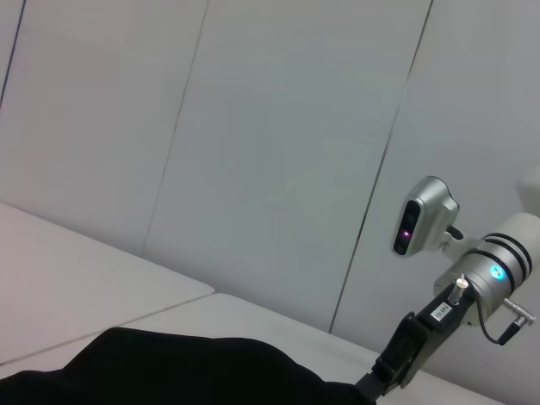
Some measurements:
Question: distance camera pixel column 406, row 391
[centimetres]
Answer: 70.9

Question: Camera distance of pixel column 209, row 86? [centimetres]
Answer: 93.3

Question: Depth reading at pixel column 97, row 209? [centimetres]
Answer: 100.7

